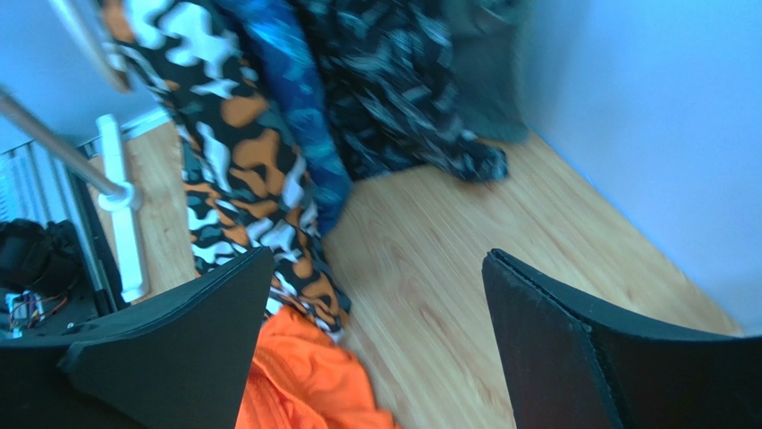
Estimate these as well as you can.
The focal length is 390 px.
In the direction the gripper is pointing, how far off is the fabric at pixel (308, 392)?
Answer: 5.1 centimetres
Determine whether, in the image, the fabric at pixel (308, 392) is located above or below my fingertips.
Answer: below
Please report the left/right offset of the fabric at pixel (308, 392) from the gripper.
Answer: left by 8.5 centimetres
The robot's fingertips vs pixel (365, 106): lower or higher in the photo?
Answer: lower
